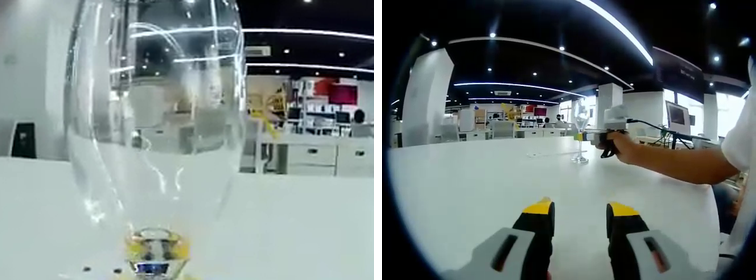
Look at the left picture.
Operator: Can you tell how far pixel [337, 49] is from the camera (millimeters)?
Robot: That's 4649 mm.
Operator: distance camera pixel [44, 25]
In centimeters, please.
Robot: Pixel [44, 25] sits about 221.6 cm away.
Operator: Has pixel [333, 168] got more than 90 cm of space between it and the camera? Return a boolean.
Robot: True
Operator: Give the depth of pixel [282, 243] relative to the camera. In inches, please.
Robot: I'd estimate 13.8 in.
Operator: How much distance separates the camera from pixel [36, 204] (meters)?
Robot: Estimated at 0.482 m.
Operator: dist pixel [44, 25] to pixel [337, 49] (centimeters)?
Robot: I'd say 492.7 cm.
